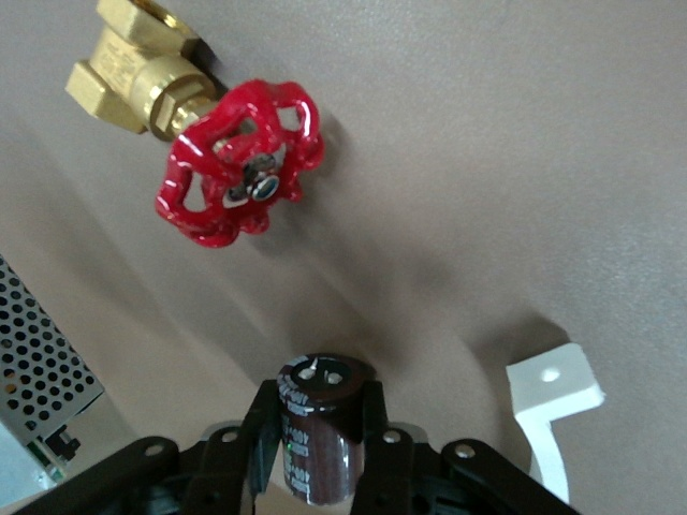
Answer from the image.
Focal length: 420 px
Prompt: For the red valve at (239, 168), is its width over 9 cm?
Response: No.

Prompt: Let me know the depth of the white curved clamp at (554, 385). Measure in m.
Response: 0.126

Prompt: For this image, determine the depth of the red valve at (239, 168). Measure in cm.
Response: 10.0

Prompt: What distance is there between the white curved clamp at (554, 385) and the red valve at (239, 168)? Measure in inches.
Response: 4.3

